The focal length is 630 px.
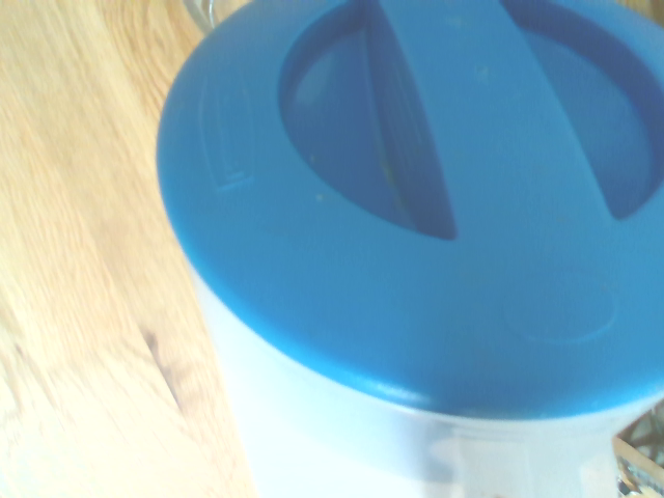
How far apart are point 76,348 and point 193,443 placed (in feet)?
0.303

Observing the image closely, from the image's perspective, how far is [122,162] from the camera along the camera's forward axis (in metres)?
0.337

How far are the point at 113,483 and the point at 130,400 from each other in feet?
0.182

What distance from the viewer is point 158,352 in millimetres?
368

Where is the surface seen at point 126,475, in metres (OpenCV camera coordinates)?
(-0.125, 0.141, 0.384)

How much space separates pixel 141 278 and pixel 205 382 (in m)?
0.075

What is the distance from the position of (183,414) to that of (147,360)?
4.1cm

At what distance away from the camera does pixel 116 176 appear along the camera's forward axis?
0.338 meters

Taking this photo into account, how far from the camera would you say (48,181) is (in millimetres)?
331

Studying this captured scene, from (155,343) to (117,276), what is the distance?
0.046 metres

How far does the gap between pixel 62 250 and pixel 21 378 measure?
3.05 inches

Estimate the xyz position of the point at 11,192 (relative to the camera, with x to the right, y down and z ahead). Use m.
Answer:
(-0.166, -0.026, 0.328)

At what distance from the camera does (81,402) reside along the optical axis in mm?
366

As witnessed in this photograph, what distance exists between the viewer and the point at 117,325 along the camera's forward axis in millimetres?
359

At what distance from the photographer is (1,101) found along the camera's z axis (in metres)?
0.316

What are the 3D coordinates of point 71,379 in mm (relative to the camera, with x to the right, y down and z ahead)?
(-149, 77, 361)

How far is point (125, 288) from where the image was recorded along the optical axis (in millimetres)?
354

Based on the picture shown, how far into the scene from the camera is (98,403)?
0.368 metres
